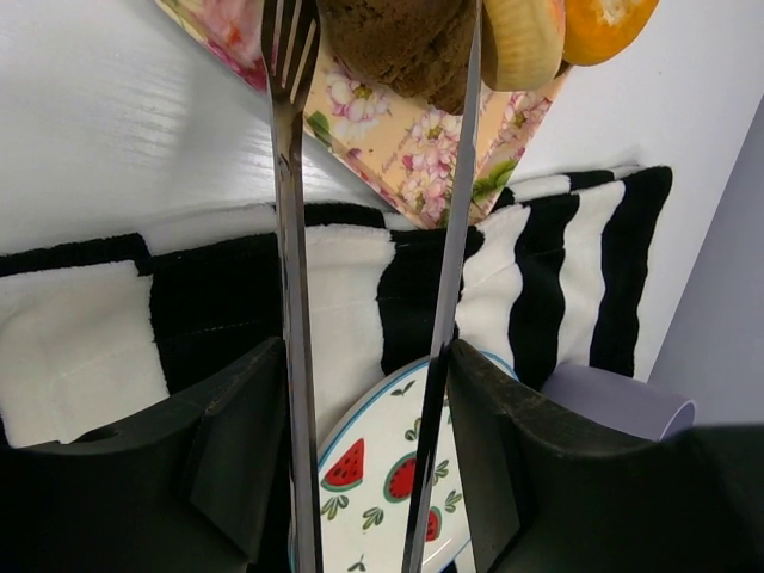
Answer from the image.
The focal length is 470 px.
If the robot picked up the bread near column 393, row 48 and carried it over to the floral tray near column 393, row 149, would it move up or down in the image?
down

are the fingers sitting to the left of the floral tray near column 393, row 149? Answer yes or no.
yes

